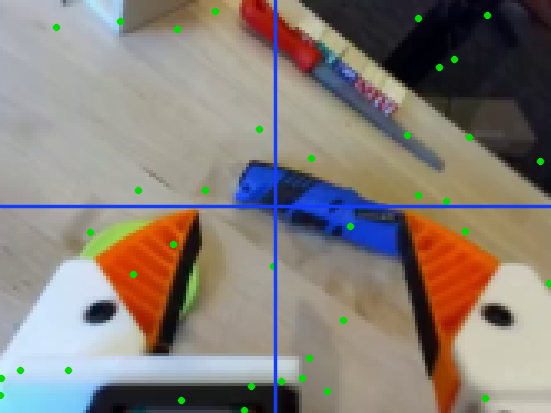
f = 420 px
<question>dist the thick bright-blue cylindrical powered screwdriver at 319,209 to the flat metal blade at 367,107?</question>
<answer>7.1 inches.</answer>
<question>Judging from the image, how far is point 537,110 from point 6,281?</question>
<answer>106.4 inches.</answer>
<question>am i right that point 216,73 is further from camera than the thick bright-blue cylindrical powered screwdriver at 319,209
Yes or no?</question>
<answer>Yes.</answer>
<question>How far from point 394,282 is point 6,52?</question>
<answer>16.1 inches.</answer>
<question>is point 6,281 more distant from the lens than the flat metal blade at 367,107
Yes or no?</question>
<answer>No.</answer>
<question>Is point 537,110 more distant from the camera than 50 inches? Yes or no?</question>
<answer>Yes.</answer>
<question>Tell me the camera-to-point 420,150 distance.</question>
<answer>19.7 inches.</answer>
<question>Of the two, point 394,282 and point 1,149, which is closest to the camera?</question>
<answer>Point 1,149.</answer>
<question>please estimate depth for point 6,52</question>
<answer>14.2 inches.</answer>
